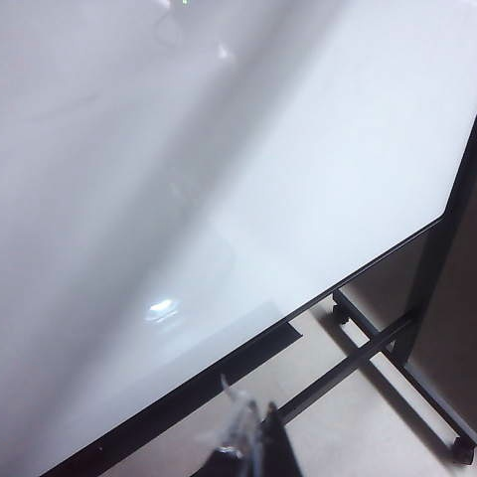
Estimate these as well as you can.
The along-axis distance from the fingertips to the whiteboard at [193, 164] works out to 26.7 centimeters.
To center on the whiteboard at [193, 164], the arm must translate left.
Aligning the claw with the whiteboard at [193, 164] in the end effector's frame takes 7.8 centimeters left and 3.9 centimeters down.
